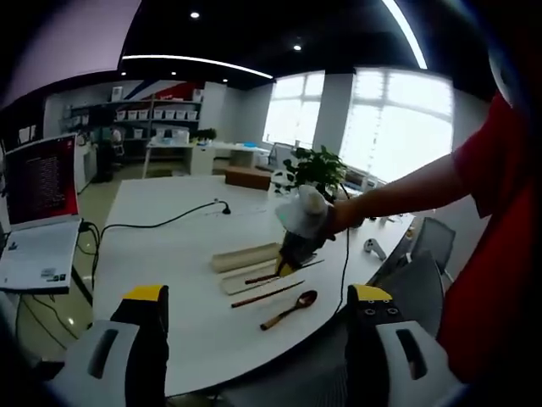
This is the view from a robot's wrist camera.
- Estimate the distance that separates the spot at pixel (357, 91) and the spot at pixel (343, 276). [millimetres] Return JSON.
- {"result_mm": 3094}
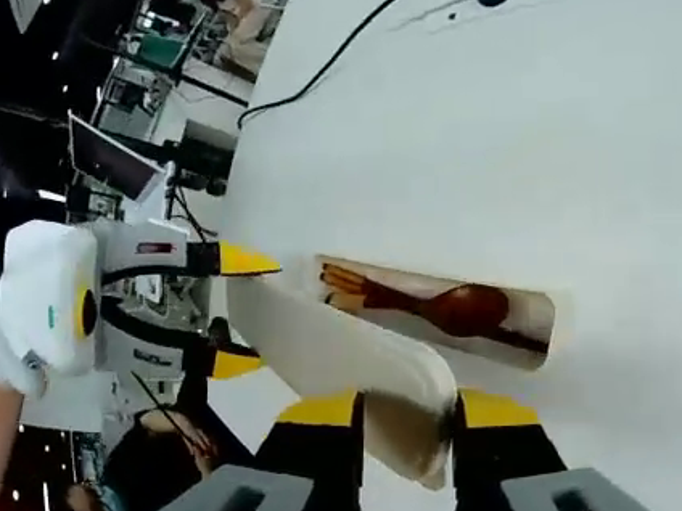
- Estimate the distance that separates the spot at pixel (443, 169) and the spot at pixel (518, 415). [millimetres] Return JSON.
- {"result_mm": 223}
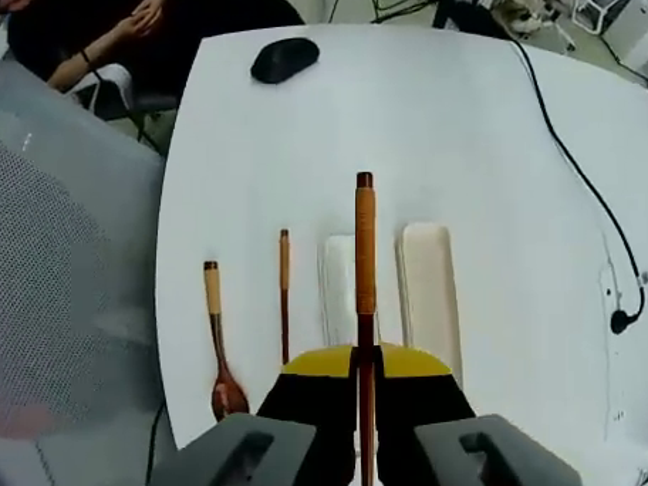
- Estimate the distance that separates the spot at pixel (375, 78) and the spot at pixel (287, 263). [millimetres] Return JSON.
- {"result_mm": 272}
